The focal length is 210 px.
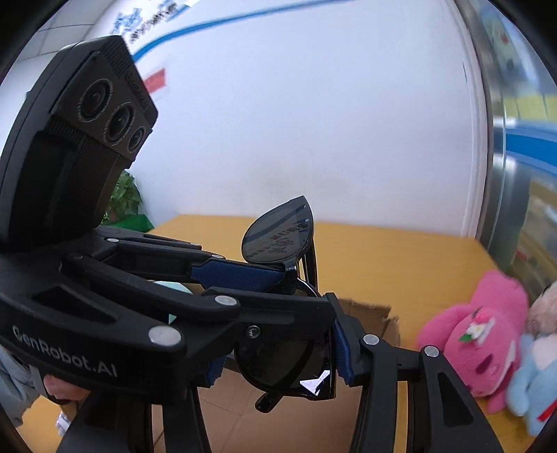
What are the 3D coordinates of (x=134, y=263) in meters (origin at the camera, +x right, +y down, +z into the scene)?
(-0.079, 0.012, 0.098)

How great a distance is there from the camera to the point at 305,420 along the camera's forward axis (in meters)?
0.207

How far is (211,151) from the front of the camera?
82.6 cm

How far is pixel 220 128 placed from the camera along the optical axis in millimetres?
762

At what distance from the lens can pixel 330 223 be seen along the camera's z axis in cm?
78.4

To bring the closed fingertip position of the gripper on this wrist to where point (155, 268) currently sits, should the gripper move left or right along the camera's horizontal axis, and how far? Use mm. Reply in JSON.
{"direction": "left", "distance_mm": 70}

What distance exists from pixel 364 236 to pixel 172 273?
651mm

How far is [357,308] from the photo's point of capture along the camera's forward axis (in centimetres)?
30.0

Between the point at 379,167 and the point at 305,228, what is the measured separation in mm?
635

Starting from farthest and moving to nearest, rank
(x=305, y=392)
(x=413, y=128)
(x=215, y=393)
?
(x=413, y=128) > (x=215, y=393) > (x=305, y=392)

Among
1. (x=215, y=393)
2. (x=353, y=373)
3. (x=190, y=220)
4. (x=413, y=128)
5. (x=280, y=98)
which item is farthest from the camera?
(x=190, y=220)

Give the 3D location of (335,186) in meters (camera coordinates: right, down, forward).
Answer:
(0.198, -0.195, 0.718)

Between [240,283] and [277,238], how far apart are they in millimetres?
38

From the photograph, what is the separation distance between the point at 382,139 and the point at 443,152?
22.5 cm

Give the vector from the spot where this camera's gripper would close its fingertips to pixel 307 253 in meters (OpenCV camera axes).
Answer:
(0.017, -0.030, 0.002)

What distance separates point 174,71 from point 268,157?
67.8 centimetres

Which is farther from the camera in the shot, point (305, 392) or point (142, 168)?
point (142, 168)

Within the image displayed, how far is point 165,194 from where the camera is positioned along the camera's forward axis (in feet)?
3.425

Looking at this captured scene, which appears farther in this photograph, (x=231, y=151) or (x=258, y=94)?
(x=231, y=151)

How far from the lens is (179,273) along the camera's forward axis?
112 mm

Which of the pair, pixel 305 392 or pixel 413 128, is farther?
pixel 413 128

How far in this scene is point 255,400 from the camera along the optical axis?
0.785 ft

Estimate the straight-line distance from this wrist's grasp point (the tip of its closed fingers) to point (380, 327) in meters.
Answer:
0.238

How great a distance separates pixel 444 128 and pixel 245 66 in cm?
73.9

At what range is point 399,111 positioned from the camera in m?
0.512

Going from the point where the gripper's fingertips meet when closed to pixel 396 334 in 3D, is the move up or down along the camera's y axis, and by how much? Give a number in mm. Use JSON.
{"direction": "down", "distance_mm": 88}

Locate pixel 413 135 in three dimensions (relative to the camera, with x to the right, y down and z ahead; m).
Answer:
(0.432, -0.344, 0.531)
